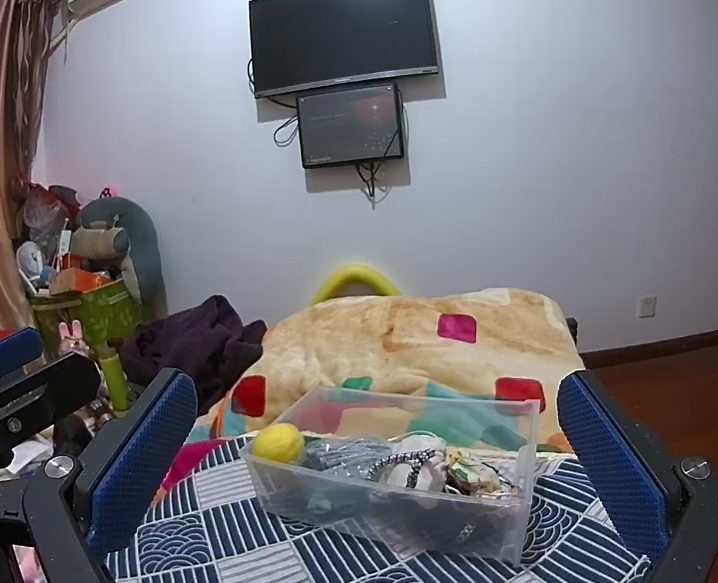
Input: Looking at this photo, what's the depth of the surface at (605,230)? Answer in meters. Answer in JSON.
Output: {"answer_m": 1.55}
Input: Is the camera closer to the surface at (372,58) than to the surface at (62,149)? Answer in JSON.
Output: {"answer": true}
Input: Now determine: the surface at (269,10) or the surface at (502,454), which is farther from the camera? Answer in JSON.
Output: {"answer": "surface at (269,10)"}
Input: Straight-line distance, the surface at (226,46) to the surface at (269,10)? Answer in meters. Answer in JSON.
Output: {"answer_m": 0.26}
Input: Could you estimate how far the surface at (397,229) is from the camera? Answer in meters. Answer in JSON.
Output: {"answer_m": 1.68}
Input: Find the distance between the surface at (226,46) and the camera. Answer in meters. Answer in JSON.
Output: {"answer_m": 1.57}
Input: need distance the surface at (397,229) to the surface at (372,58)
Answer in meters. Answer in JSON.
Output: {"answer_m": 0.67}
